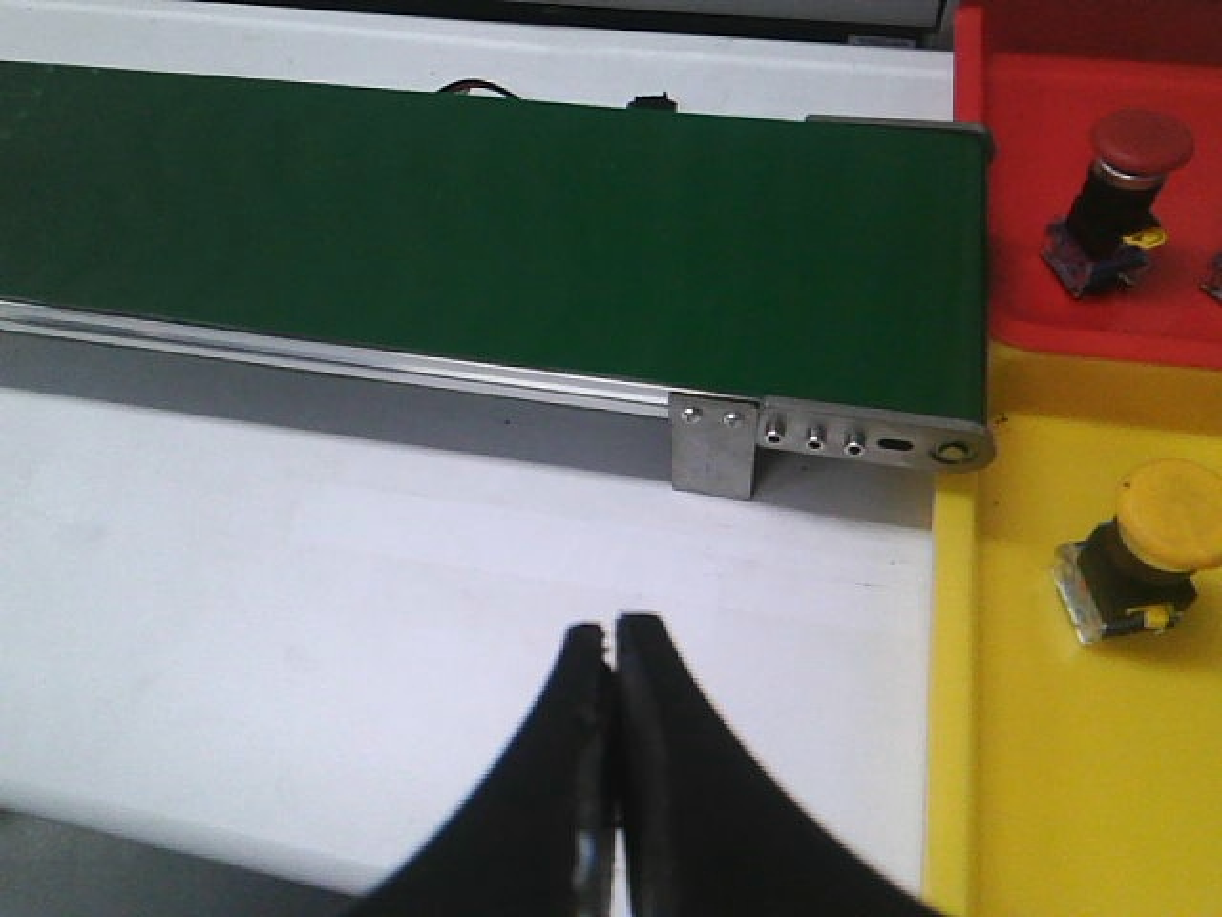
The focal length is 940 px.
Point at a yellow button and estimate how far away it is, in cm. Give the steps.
Location: (1169, 501)
Edge pixels: (1169, 459), (1169, 570)
Apparent size = 570 - 459 = 111 px
Real size: about 3.6 cm
Depth = focal length * real size / apparent size = 940 * 3.6 / 111 = 30.5 cm
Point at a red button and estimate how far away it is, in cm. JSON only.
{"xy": [1138, 142], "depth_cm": 37.7}
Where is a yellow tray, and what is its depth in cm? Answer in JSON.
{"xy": [1075, 755], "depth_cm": 32.7}
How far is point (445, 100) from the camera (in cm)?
43.7
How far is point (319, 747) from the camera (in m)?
0.352
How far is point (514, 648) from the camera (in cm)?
36.7
